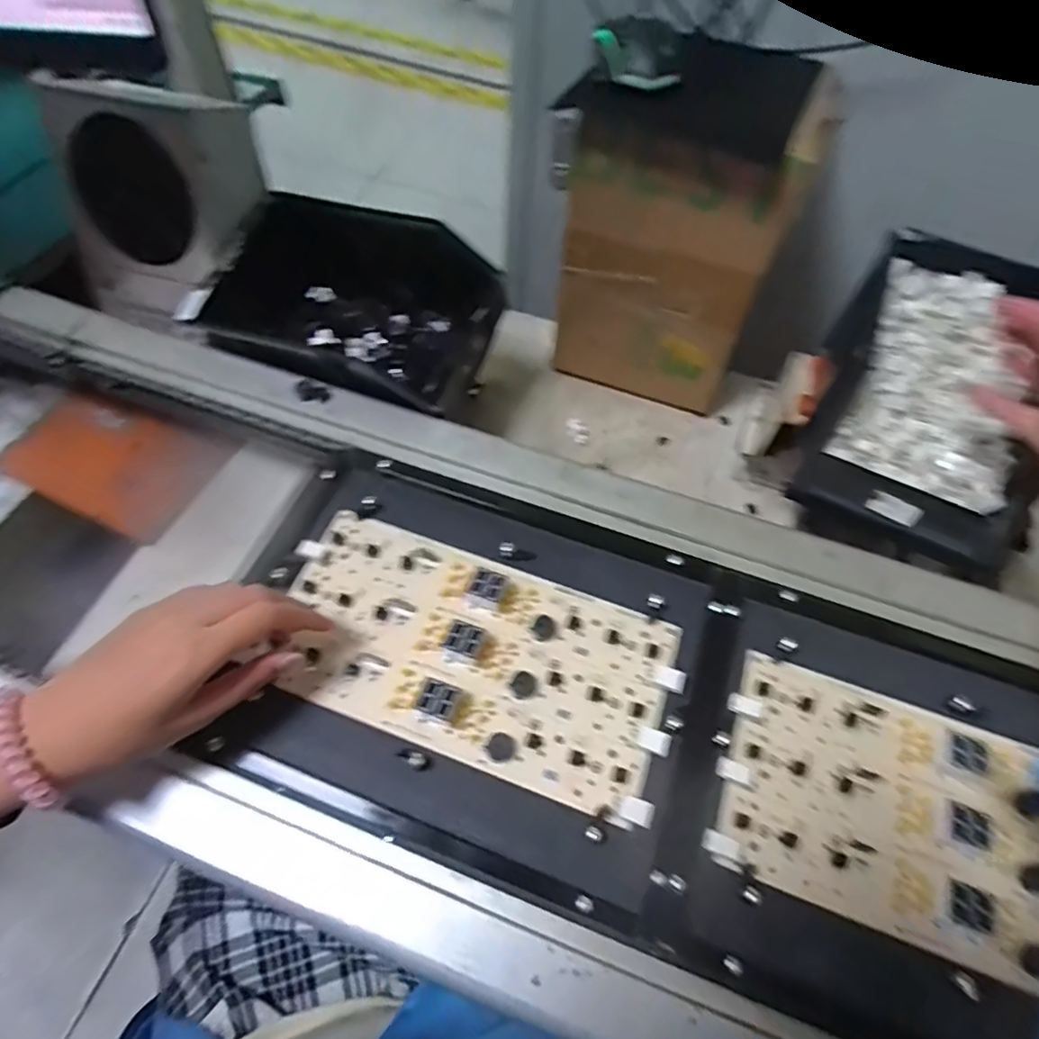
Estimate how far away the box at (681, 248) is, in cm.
55.6
